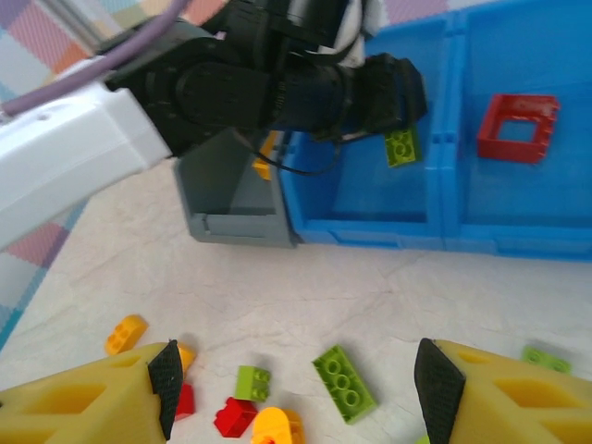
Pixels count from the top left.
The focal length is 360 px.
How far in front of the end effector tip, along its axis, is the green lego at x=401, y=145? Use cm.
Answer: 30.0 cm.
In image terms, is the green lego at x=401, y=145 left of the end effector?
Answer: No.
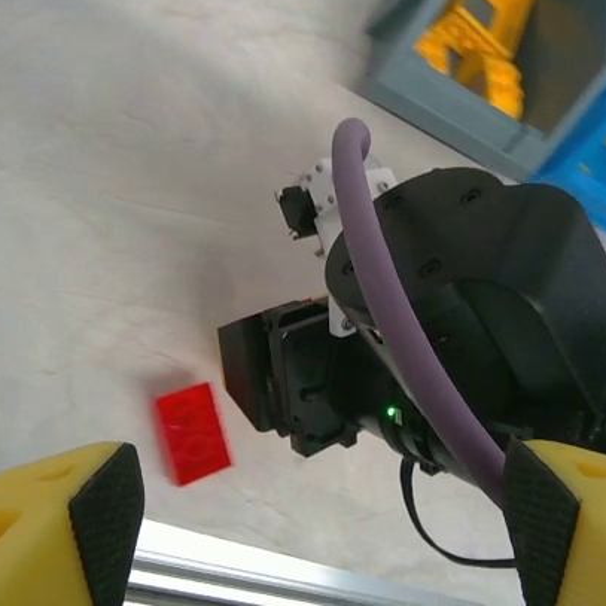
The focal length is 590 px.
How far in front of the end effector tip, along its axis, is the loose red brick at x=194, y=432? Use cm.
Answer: 16.8 cm.
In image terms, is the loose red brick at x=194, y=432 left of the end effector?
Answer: Yes.
